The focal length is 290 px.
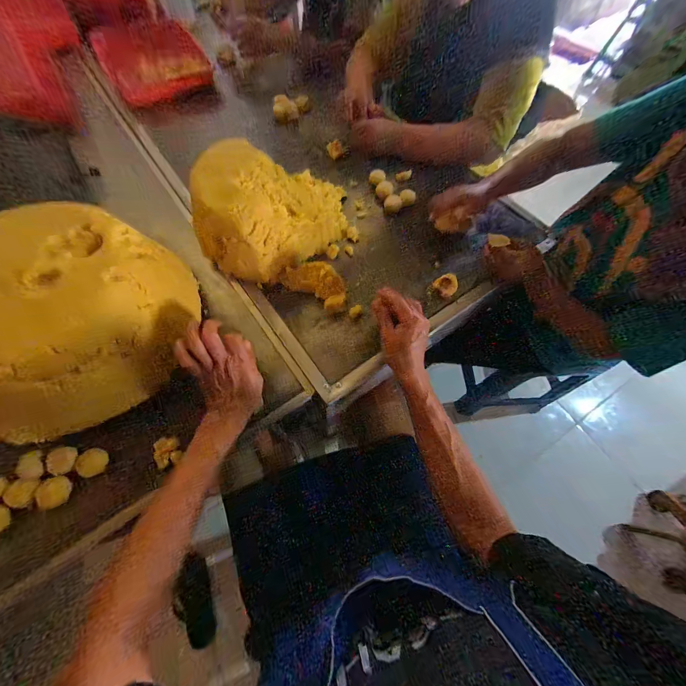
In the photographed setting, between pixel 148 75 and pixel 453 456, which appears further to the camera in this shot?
pixel 148 75

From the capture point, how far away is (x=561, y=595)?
0.317 metres

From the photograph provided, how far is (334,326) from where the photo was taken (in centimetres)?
51.0

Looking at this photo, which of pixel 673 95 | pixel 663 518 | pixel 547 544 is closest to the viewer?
pixel 547 544

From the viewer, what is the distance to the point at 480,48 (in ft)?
2.059

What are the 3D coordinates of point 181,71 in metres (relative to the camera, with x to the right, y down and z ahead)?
(-0.477, -0.802, 0.858)

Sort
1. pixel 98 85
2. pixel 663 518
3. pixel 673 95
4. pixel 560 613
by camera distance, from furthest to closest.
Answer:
pixel 663 518
pixel 98 85
pixel 673 95
pixel 560 613

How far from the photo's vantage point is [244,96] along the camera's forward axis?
3.006 feet

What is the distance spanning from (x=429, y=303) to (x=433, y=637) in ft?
1.553

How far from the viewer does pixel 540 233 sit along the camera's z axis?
667 mm

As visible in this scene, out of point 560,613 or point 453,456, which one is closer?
point 560,613

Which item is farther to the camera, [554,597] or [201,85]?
[201,85]

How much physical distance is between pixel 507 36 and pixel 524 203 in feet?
1.071

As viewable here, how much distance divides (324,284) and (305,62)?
869 millimetres

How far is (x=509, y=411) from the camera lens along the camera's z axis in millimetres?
1210

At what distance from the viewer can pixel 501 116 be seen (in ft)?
2.130

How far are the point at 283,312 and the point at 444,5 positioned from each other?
746 mm

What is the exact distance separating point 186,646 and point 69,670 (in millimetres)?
91

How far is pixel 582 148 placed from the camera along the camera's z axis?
1.886 feet

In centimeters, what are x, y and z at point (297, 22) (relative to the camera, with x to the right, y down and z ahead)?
(-13.5, -94.2, 85.4)

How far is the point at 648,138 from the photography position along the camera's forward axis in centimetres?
46.9

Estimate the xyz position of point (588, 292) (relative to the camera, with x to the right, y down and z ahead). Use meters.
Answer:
(0.553, -0.113, 0.654)

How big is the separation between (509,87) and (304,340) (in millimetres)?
698
